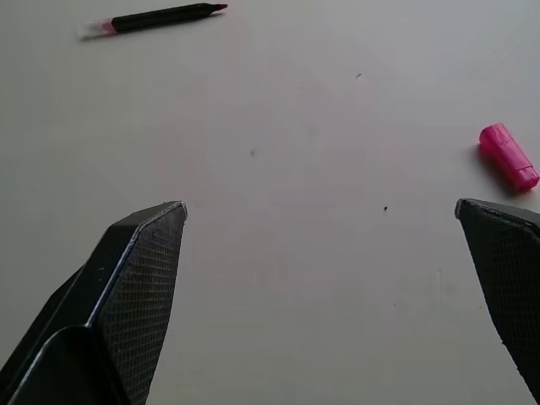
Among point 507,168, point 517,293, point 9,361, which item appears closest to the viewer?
point 9,361

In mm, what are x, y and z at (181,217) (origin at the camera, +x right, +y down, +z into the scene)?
(-23, 4, 101)

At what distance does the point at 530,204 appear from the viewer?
17.7cm

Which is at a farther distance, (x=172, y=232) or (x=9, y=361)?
(x=172, y=232)

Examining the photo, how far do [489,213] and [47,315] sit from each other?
0.291 feet

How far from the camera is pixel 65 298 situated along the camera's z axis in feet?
0.198

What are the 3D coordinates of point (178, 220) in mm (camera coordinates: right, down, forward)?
(-23, 4, 98)

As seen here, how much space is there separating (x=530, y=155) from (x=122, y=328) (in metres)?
0.200

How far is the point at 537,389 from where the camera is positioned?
2.84 inches

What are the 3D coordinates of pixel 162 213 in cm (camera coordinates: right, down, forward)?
(-2.4, 0.2, 8.6)

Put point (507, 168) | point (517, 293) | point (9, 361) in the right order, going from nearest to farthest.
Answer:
point (9, 361), point (517, 293), point (507, 168)

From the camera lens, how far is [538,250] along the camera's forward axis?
71mm

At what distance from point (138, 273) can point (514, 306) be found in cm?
7.3

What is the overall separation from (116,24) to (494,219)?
333 millimetres

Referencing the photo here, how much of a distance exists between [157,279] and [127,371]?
20 mm

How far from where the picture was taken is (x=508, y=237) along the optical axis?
0.262 feet

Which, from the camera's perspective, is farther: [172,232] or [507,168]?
[507,168]

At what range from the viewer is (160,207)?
0.093 m

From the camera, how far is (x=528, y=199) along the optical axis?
0.585ft

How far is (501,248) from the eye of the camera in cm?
8.3

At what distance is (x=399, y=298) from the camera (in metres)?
0.154
